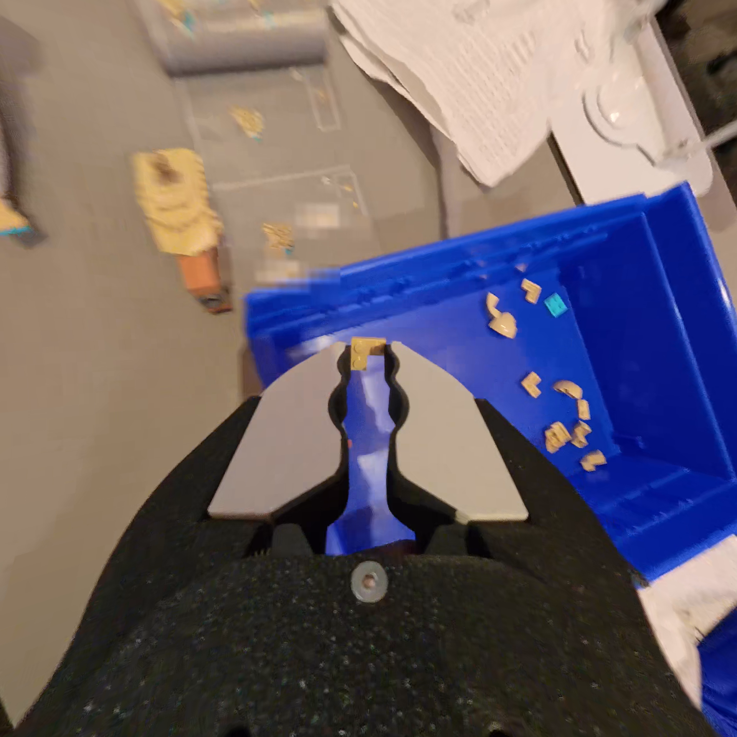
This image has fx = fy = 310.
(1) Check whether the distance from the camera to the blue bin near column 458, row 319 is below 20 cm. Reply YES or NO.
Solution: NO
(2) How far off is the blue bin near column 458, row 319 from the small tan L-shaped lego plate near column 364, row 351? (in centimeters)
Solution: Straight line: 15.5 cm.
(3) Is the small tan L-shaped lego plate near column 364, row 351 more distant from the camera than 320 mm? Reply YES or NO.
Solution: NO
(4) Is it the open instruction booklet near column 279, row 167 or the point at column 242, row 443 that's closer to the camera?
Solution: The point at column 242, row 443, I think.
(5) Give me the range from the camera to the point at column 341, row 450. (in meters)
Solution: About 0.077 m.
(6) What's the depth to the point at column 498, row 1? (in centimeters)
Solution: Roughly 25.1 cm from the viewpoint.
